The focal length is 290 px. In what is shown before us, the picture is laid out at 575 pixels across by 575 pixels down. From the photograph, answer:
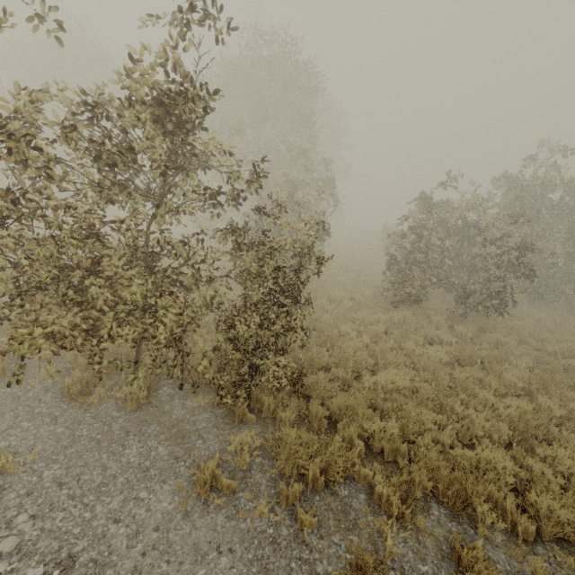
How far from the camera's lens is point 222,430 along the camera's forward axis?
4.95 meters

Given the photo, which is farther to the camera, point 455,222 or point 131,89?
point 455,222

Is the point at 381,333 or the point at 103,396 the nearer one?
the point at 103,396

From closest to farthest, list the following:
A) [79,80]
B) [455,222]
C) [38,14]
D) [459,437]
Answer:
[38,14], [459,437], [455,222], [79,80]

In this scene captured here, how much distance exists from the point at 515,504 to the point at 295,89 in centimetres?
1756

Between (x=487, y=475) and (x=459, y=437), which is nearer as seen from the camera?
(x=487, y=475)

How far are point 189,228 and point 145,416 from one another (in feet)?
85.1

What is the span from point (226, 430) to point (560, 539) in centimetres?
506

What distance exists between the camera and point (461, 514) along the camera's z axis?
4109 mm

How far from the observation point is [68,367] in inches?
237

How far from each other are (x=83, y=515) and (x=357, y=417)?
13.7ft

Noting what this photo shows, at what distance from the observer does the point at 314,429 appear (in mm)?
5391

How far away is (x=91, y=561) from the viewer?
10.0ft

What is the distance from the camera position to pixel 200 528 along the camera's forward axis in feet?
11.4

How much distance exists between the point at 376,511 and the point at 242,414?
2537 millimetres

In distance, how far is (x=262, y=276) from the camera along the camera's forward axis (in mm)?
4875

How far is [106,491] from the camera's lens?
3.76 metres

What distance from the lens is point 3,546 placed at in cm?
306

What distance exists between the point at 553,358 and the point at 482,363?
2.26m

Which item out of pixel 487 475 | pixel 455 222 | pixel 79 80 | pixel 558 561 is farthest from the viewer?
pixel 79 80

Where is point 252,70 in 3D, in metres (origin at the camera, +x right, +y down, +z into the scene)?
(-1.99, -12.19, 16.16)

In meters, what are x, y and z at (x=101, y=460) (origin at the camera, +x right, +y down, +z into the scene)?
(-2.70, 2.50, 4.16)

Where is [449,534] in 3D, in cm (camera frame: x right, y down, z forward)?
(214, 326, 379)
